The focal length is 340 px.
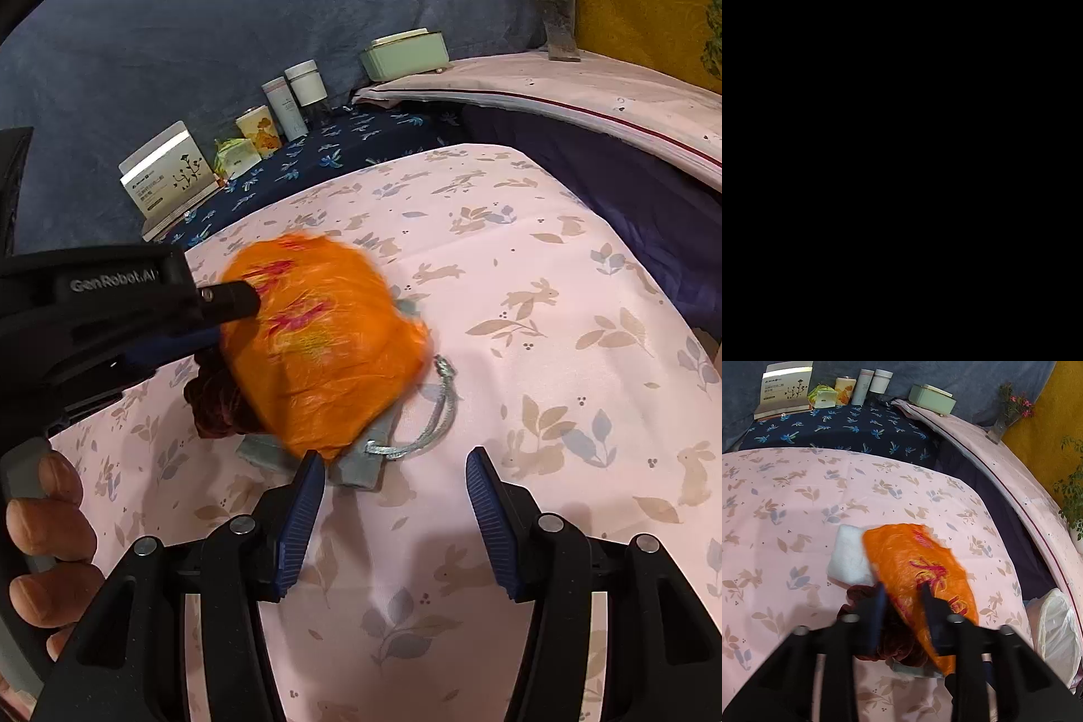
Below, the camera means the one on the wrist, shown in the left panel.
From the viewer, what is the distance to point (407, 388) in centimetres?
15.2

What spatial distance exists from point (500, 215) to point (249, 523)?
22.1 centimetres

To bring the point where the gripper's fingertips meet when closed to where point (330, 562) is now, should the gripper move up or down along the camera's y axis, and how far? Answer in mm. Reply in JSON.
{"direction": "down", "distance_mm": 37}

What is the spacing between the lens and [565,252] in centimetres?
16.1

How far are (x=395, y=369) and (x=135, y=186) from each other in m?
0.90

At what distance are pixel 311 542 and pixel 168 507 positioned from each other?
99mm

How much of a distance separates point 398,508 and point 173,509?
0.13 m

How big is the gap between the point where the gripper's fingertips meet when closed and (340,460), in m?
0.03

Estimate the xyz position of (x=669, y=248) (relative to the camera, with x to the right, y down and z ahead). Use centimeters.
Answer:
(48.0, -18.8, 35.7)

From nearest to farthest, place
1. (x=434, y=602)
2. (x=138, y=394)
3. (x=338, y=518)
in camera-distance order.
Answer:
(x=434, y=602) < (x=338, y=518) < (x=138, y=394)

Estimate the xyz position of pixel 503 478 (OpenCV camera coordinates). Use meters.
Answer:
(0.052, 0.043, 0.113)

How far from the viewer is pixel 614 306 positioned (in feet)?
0.43

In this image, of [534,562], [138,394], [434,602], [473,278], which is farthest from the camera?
[138,394]

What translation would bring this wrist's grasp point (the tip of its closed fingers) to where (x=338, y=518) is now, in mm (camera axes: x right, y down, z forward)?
(-24, 22, 1)

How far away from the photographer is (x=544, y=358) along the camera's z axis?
134 millimetres

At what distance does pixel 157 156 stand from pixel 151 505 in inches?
33.91

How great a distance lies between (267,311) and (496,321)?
0.11 m

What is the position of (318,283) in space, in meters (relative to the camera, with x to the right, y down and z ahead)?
(-0.019, -0.035, 0.152)

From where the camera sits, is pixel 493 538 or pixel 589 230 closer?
pixel 493 538

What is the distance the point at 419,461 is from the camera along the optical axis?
13.0 cm

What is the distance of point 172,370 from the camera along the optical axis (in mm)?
241

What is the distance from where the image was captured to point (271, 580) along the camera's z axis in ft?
0.21

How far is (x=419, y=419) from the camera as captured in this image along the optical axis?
0.14 m

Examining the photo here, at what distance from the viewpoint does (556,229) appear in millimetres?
174

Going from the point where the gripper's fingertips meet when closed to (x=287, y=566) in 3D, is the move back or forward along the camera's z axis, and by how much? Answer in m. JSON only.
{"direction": "back", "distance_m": 0.055}

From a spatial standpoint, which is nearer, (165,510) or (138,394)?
(165,510)

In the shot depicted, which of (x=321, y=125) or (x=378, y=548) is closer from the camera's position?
(x=378, y=548)
